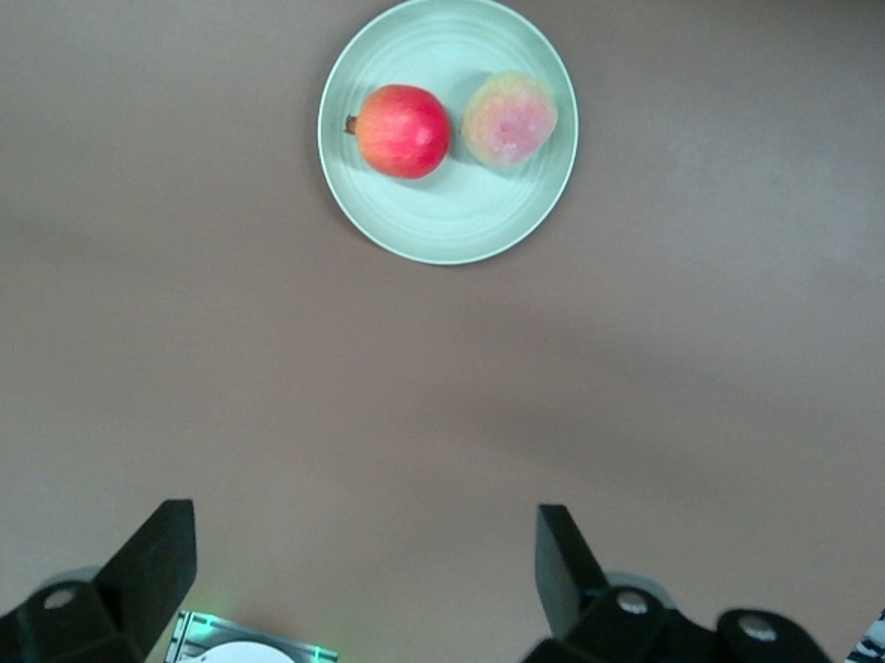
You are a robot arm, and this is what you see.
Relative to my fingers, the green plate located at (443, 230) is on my right.
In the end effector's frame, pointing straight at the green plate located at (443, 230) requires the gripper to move up.
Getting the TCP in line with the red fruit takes 11 mm to the right and 161 mm up.
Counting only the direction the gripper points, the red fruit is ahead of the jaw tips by 303 mm.
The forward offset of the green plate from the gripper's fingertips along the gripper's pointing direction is 391 mm.
